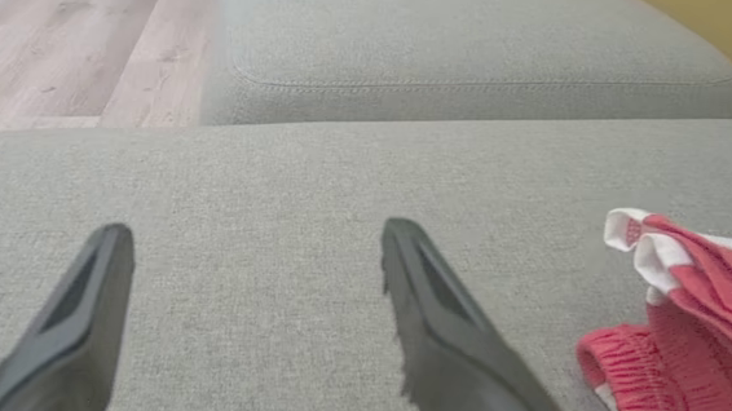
**Question:** Point (570, 61) is how far from the camera? In cm, please.
**Answer:** About 66.6 centimetres.

**Question:** What's the distance between point (52, 248) and point (238, 57)? In cm, please.
**Answer:** About 40.1 centimetres.

**Question:** If I'm looking through this camera, how far away is point (166, 67)? In cm, please.
**Answer:** About 148.5 centimetres.

**Question:** What is the depth value of point (52, 248)? In cm, please.
**Answer:** About 30.2 centimetres.

**Question:** What's the range from the camera to point (76, 194)? In cm, please.
**Answer:** About 35.0 centimetres.

**Question:** How do point (259, 387) and point (238, 57) compare, which is closer to the camera?
**Answer:** Point (259, 387).

**Question:** What distance is point (426, 374) from the camera at? In cm, please.
**Answer:** About 8.8 centimetres.

